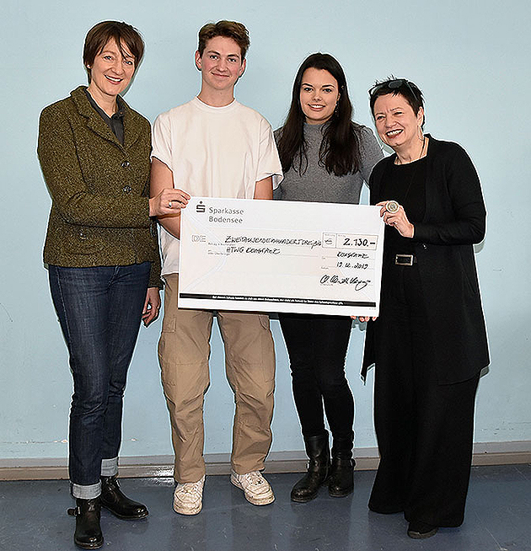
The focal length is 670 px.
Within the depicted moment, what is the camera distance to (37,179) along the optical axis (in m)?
2.84

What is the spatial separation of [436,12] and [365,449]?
1976 millimetres

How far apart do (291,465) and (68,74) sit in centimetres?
195

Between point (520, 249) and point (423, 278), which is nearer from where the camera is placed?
point (423, 278)

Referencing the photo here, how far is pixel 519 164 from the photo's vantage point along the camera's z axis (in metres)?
3.05

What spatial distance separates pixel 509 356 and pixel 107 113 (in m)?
2.09

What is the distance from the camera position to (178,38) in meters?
2.82

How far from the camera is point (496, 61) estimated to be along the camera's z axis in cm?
298

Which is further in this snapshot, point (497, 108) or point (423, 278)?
point (497, 108)

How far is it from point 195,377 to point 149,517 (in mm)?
571

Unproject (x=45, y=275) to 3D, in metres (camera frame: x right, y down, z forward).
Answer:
(-0.94, 0.00, 2.89)

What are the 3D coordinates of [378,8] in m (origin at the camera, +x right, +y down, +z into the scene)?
(0.48, -1.15, 2.90)

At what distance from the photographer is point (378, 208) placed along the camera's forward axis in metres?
2.34

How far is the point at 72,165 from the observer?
2189 mm

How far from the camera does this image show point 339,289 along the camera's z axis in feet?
7.91

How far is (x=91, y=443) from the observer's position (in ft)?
7.68

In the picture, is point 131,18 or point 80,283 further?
point 131,18

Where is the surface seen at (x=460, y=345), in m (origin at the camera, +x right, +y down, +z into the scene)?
(0.68, 0.24, 2.34)

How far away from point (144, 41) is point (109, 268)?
1.09 metres

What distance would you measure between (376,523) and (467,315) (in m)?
0.87

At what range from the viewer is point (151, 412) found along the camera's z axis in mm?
3002
